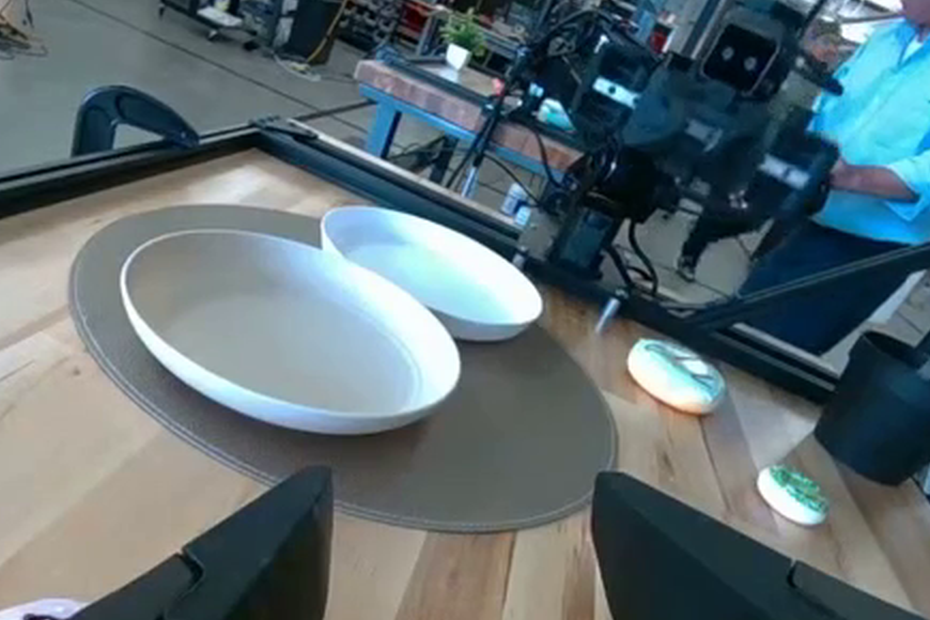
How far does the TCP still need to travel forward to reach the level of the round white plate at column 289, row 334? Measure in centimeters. around 31.8 centimeters
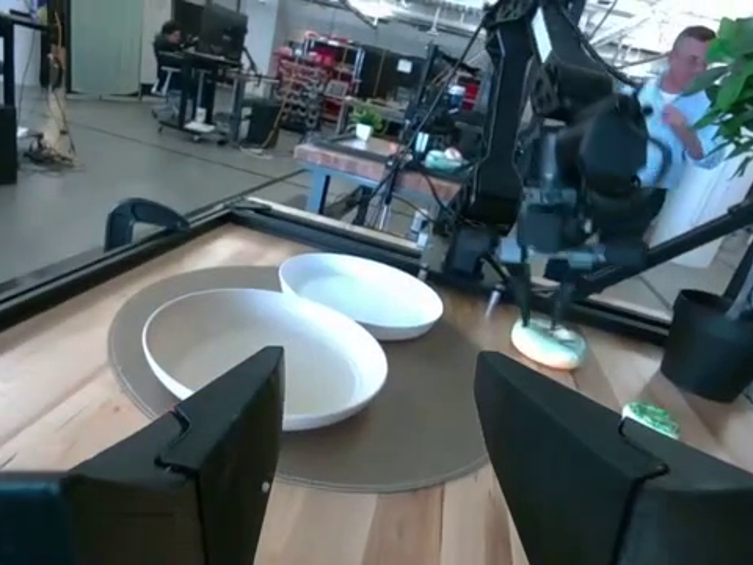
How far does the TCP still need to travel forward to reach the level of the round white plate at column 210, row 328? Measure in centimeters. around 32.0 centimeters
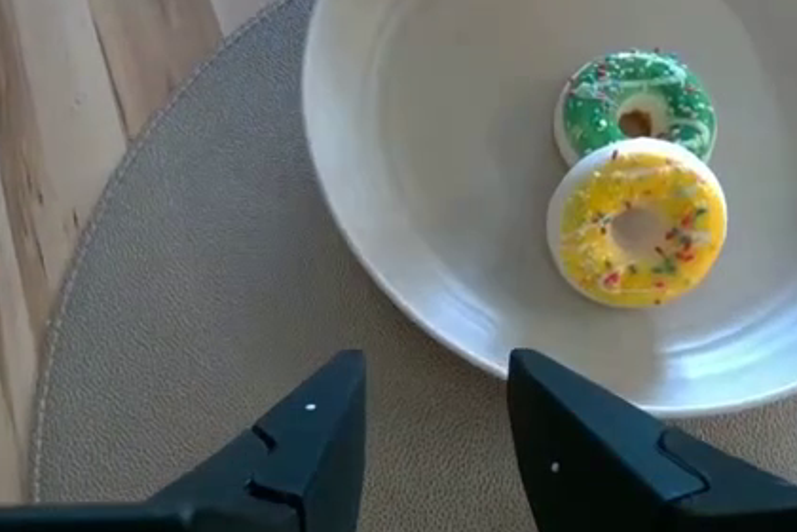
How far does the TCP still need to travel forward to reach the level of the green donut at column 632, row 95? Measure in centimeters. around 10.0 centimeters
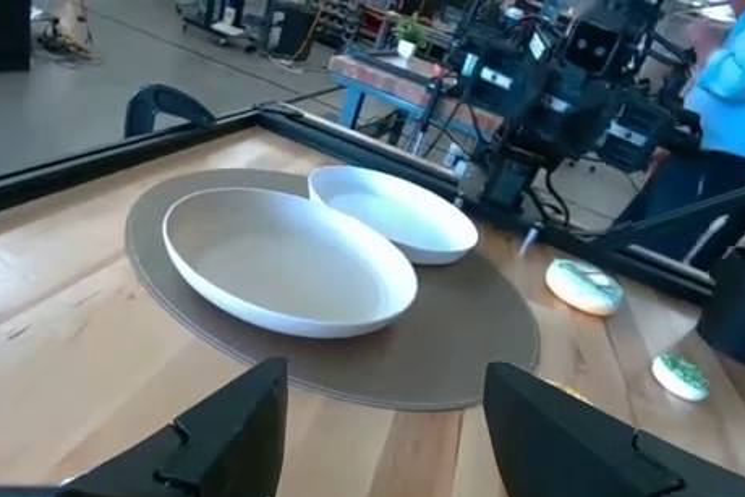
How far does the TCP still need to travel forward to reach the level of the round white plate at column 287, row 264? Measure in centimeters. around 31.9 centimeters
